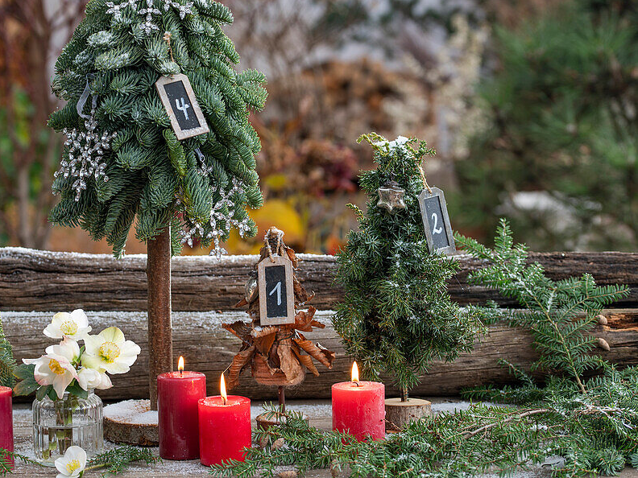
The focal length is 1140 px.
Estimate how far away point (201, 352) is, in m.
1.40
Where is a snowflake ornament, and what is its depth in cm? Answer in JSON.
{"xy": [218, 216], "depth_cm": 122.9}
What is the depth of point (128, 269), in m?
1.48
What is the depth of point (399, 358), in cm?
122.5
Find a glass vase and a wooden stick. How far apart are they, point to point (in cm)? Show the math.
Glass vase: at (67, 425), depth ~ 119.3 cm
Wooden stick: at (158, 311), depth ~ 129.1 cm
Gap across the image ~ 14.3 cm
Depth gap = 129.1 - 119.3 = 9.8 cm
Straight-line distance = sqrt(gap across the image**2 + depth gap**2) = sqrt(14.3**2 + 9.8**2) = 17.3 cm
